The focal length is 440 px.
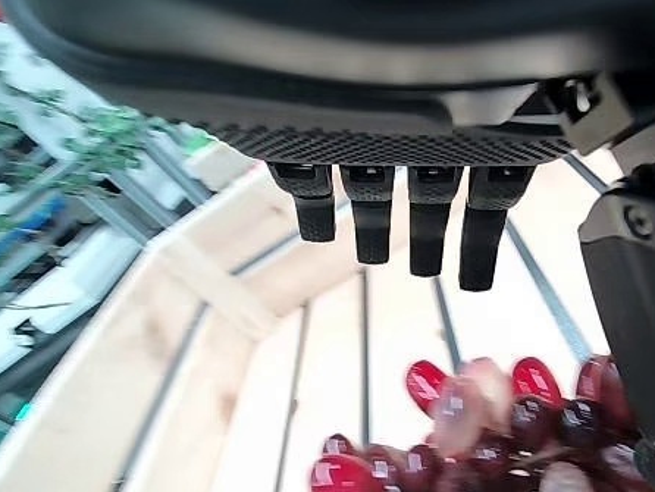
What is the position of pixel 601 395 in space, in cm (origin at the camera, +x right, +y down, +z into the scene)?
(11.1, 6.0, 16.3)

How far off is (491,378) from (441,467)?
0.04 m

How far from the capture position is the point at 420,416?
0.24 m

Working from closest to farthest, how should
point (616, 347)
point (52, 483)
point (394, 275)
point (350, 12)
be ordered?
point (350, 12) < point (616, 347) < point (52, 483) < point (394, 275)

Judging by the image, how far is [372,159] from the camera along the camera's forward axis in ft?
0.28

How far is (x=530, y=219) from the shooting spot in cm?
28.9

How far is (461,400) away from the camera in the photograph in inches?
7.13

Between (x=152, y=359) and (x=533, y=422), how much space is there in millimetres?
287

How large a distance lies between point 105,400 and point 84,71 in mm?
305

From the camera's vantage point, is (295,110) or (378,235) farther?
(378,235)

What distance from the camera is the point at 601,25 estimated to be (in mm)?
45

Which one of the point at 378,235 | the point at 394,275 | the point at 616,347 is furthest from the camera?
the point at 394,275

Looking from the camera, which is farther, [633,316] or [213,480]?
[213,480]

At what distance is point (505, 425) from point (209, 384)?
0.871 feet

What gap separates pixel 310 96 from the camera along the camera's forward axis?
0.06m

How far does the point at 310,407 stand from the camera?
0.31 m

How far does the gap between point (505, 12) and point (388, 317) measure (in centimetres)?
28.8

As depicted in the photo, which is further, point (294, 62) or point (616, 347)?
point (616, 347)

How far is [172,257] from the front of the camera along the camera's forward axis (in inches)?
16.61

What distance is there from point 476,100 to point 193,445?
341 mm

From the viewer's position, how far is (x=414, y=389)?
21.2 centimetres

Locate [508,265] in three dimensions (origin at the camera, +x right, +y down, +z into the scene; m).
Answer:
(0.117, 0.011, 0.275)

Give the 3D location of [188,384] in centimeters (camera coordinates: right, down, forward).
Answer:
(-10.8, 11.0, 36.2)
